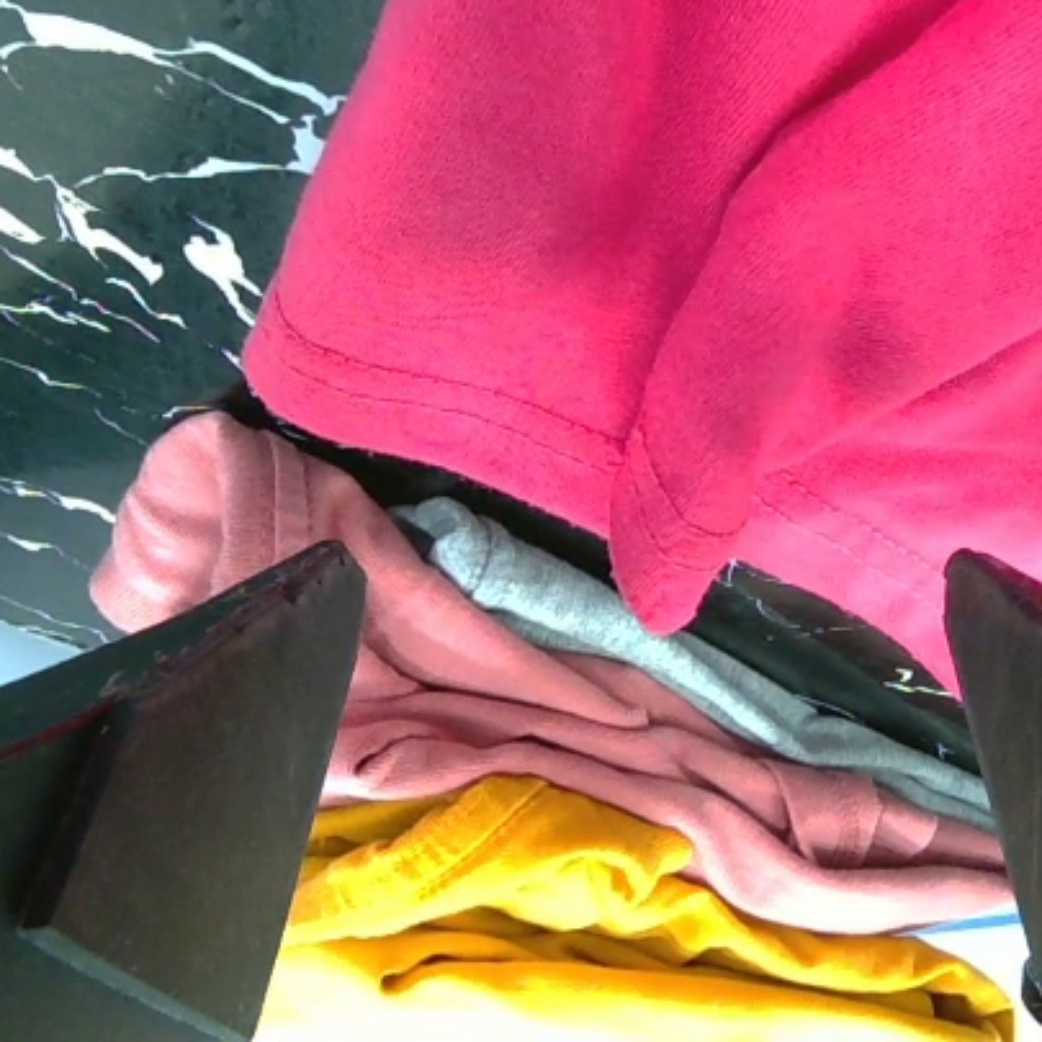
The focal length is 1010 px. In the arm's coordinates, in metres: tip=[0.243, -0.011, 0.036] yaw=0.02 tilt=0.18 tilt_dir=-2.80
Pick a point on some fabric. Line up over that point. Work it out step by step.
Fabric: pixel (544, 598)
Spot straight below the gripper: (657, 564)
Offset right in the image ≈ -0.027 m
Offset up in the image ≈ -0.050 m
Image right, in the arm's axes = (cos(yaw), sin(yaw)) = (cos(0.02), sin(0.02)) = (1.000, 0.020)
Image up, in the arm's axes = (-sin(yaw), cos(yaw)) = (-0.020, 1.000)
Move = offset right * image right + offset up * image up = -0.027 * (1.000, 0.020) + (-0.050) * (-0.020, 1.000) = (-0.026, -0.051) m
Goal = tip + move = (0.243, -0.011) + (-0.026, -0.051) = (0.217, -0.062) m
Length of the move = sqrt((-0.026)^2 + (-0.051)^2) = 0.057 m
Lined up before moving (within 0.02 m)? 0.057 >= 0.02, so no
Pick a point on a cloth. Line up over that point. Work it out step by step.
Cloth: pixel (834, 199)
Spot straight below the gripper: (657, 564)
Offset right in the image ≈ 0.017 m
Offset up in the image ≈ 0.062 m
Image right, in the arm's axes = (cos(yaw), sin(yaw)) = (cos(0.02), sin(0.02)) = (1.000, 0.020)
Image up, in the arm's axes = (-sin(yaw), cos(yaw)) = (-0.020, 1.000)
Move = offset right * image right + offset up * image up = 0.017 * (1.000, 0.020) + 0.062 * (-0.020, 1.000) = (0.016, 0.062) m
Goal = tip + move = (0.243, -0.011) + (0.016, 0.062) = (0.259, 0.051) m
Length of the move = sqrt(0.016^2 + 0.062^2) = 0.064 m
Lined up before moving (within 0.02 m)? 0.064 >= 0.02, so no
